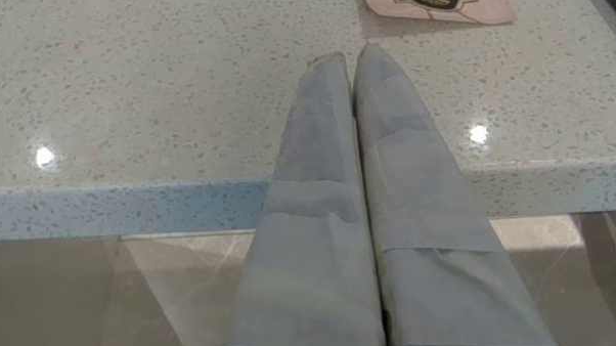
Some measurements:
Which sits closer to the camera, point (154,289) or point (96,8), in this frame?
point (96,8)
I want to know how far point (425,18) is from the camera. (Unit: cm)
40.0
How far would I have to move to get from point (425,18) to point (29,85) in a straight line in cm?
23.5
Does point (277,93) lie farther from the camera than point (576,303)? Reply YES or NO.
NO.
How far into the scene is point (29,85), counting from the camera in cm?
36.8
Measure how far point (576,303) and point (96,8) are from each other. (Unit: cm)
113.3
